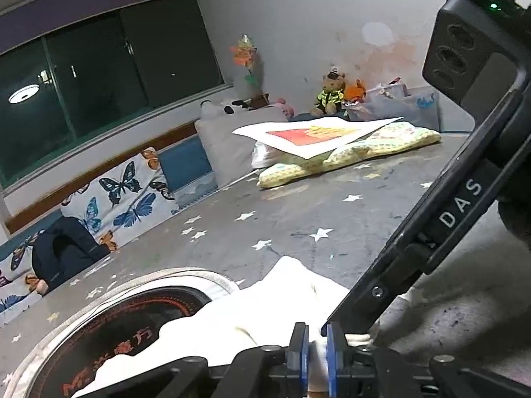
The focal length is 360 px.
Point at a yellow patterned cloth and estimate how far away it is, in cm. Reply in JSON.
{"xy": [397, 137], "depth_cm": 57.9}
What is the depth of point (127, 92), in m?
2.299
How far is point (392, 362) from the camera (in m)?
0.096
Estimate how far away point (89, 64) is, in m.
2.038
